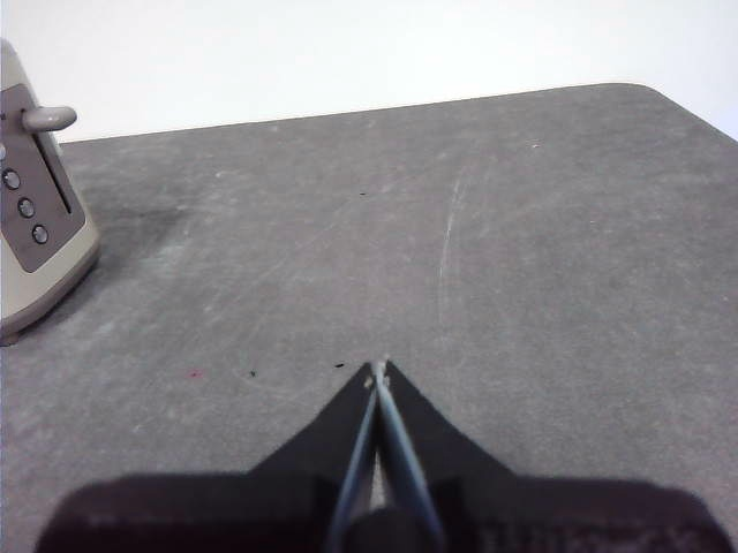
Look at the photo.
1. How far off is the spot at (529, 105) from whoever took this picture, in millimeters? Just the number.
679
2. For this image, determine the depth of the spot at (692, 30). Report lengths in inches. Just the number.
26.6
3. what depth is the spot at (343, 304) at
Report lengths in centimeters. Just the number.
35.7
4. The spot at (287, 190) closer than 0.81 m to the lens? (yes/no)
Yes.
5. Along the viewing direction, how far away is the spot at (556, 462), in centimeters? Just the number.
23.9
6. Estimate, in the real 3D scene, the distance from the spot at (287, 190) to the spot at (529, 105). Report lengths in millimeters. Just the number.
352
